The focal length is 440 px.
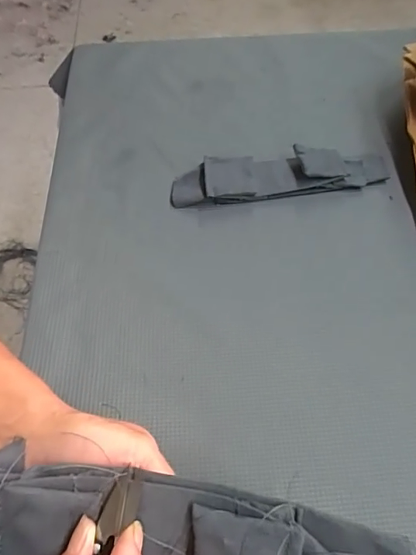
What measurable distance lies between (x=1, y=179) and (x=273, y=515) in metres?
1.836

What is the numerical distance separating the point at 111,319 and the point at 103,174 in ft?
0.568

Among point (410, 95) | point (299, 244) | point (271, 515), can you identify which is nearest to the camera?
point (271, 515)

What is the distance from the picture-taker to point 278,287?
1.304 ft

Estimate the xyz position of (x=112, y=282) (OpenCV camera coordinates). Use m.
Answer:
(-0.087, 0.004, 0.406)

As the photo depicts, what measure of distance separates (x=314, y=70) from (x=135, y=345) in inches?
16.60

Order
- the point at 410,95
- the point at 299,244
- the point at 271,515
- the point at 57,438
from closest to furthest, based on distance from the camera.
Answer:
the point at 271,515 < the point at 57,438 < the point at 299,244 < the point at 410,95

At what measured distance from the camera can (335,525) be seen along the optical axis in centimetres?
19.6

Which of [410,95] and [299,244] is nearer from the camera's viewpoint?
[299,244]

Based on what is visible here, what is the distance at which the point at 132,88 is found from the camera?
0.562 metres

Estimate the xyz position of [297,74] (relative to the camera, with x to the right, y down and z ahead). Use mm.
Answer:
(117, -265, 549)

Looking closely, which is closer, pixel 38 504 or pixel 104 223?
pixel 38 504

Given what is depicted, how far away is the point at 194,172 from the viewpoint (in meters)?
0.450

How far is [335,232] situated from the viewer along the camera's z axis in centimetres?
42.2

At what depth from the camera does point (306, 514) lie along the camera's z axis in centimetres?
20.0

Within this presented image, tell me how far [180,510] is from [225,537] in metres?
0.025

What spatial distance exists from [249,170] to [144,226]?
0.121 m

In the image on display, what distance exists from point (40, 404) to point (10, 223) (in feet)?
4.803

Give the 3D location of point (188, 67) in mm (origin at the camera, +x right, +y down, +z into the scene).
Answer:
(-25, -280, 568)

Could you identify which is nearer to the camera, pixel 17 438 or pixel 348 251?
pixel 17 438

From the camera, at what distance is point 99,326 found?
38.0cm

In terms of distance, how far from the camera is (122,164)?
47.9cm

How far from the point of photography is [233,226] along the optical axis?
42.8 cm
